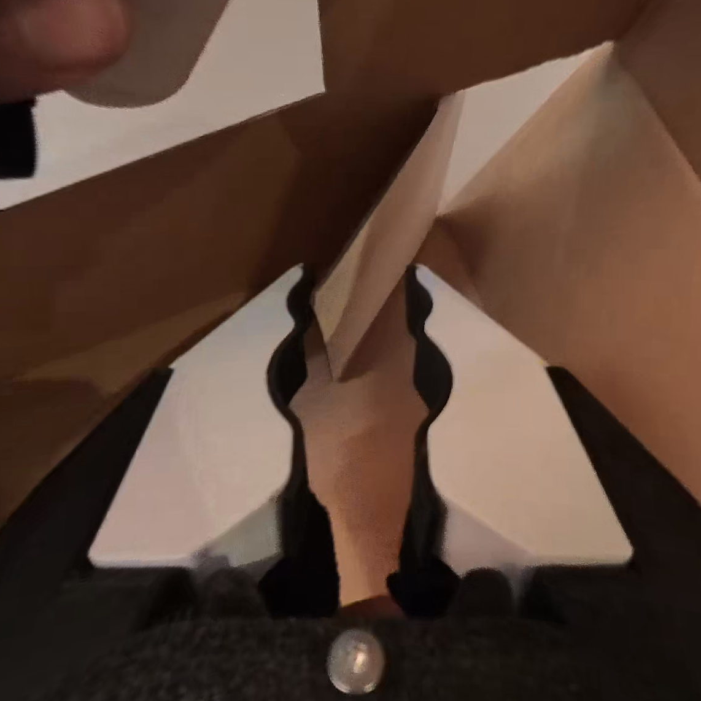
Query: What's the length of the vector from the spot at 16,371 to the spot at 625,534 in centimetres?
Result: 23.6 cm
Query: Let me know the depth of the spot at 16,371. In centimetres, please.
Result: 21.8 cm
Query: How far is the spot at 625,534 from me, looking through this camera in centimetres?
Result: 6.6 cm
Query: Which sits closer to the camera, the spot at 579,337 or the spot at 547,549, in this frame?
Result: the spot at 547,549
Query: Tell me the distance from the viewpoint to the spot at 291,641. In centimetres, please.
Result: 5.3 cm
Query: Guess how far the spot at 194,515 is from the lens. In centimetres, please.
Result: 7.0 cm
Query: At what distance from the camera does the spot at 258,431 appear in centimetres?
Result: 8.2 cm
